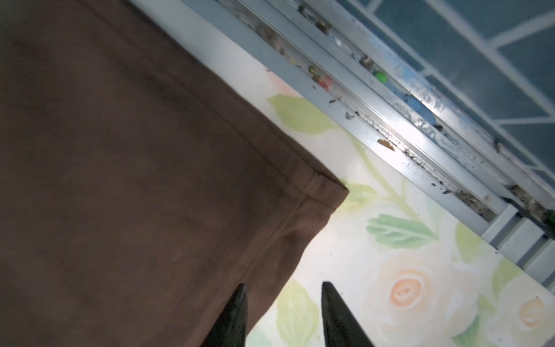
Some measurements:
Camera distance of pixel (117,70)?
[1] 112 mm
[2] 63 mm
1
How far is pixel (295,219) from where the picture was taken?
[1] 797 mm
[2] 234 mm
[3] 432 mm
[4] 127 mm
4
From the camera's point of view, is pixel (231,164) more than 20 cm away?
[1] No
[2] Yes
1
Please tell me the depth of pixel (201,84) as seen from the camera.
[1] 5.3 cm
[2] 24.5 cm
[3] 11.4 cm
3
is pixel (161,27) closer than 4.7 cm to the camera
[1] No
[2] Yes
1
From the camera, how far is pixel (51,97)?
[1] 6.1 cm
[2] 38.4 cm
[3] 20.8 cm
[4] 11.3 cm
4
